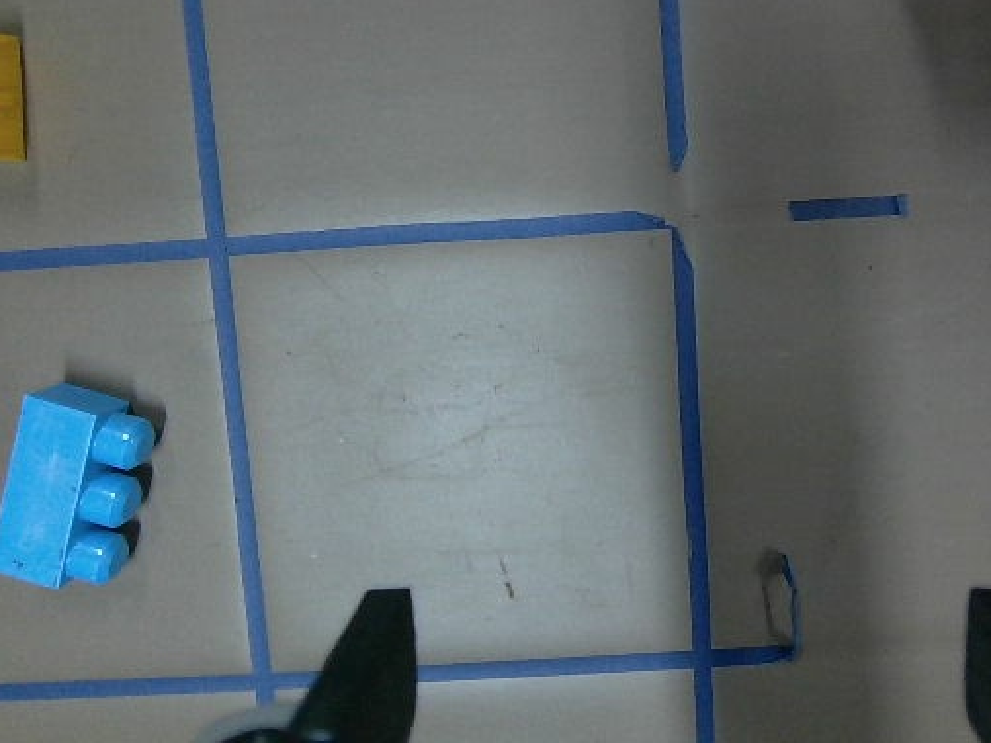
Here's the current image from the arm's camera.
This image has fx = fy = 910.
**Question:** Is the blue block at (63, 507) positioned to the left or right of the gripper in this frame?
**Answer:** left

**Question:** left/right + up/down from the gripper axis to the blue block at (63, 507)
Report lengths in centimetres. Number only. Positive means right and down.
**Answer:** (-29.8, 9.1)

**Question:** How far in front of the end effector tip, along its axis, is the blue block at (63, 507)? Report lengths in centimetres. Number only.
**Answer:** 28.3

